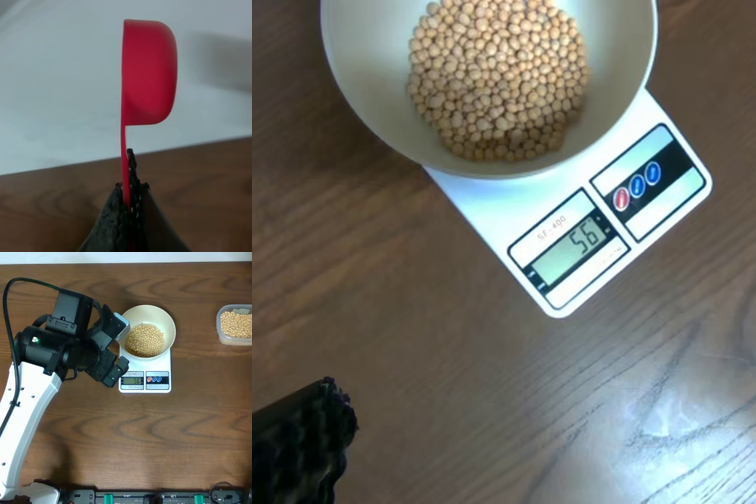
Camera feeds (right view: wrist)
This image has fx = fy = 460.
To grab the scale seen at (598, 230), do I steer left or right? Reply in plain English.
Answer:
Right for the scale seen at (598, 230).
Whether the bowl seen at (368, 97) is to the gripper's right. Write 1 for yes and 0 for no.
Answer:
0
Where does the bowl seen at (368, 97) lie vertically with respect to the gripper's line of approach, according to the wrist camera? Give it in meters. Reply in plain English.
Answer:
0.041 metres up in the tool frame.
